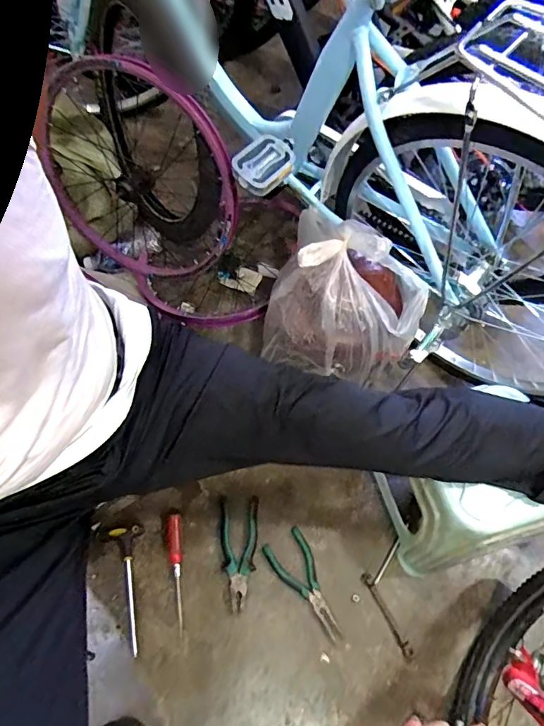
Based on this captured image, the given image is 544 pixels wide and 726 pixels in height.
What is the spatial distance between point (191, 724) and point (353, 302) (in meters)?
0.714

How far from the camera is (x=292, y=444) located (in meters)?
0.649

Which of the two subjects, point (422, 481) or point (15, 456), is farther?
point (422, 481)

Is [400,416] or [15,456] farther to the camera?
[400,416]

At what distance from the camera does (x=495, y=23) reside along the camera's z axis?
0.522m

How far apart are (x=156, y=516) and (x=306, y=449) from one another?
1.216ft

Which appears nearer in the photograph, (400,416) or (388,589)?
(400,416)

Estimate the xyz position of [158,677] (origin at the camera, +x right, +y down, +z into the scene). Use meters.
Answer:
(-0.188, 0.520, 0.769)

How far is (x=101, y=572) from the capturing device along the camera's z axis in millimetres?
806

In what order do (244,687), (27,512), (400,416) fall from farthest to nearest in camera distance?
1. (244,687)
2. (400,416)
3. (27,512)

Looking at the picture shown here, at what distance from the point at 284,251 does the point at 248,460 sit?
60.4cm

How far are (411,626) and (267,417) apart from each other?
50.1 cm

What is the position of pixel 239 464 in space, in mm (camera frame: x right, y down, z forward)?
(-47, 144, 664)

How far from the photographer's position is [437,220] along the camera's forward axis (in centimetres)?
81.0

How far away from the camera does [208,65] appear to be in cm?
82.4

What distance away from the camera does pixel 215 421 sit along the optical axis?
590mm

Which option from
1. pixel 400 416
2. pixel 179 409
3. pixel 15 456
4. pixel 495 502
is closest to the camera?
pixel 15 456

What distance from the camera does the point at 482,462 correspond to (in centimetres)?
66.7

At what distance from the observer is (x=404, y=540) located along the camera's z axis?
826mm

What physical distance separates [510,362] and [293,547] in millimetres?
623

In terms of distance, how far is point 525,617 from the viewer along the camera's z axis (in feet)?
2.492

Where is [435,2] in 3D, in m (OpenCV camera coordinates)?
(0.319, -0.701, 0.906)

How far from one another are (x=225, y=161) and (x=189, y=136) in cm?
58.3
